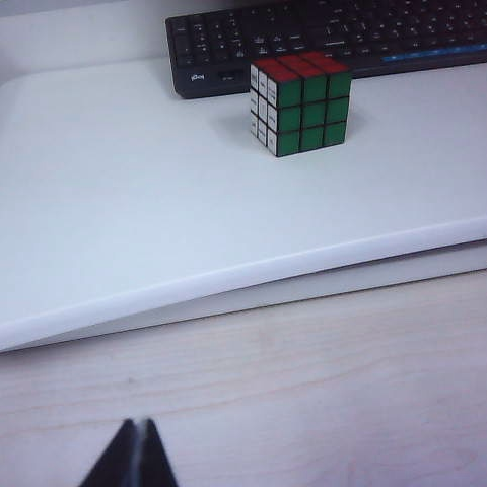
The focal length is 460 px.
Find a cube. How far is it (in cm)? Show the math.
Location: (297, 91)
Opposite edges: (251, 104), (348, 104)
Apparent size = 348 − 251 = 97 px
Physical size ≈ 7.4 cm
Distance = focal length × physical size ÷ apparent size = 460 × 7.4 ÷ 97 = 35.1 cm
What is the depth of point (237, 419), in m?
0.25
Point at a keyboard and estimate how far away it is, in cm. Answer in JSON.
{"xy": [376, 36], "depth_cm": 48.1}
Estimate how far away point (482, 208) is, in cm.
28.2
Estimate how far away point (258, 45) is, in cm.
49.0
